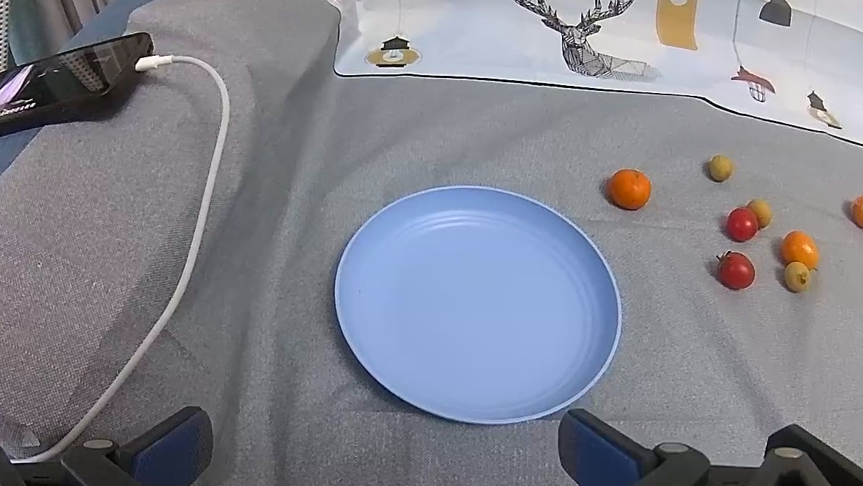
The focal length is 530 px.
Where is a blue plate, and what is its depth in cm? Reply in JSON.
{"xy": [477, 301], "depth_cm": 37.4}
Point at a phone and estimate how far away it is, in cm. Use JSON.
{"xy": [84, 81], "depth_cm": 25.8}
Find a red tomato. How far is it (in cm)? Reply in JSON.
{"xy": [735, 269], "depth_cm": 37.4}
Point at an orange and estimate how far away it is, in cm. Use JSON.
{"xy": [628, 188], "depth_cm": 43.1}
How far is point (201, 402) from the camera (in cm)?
26.6
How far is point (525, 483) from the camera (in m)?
0.297
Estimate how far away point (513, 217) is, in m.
0.409
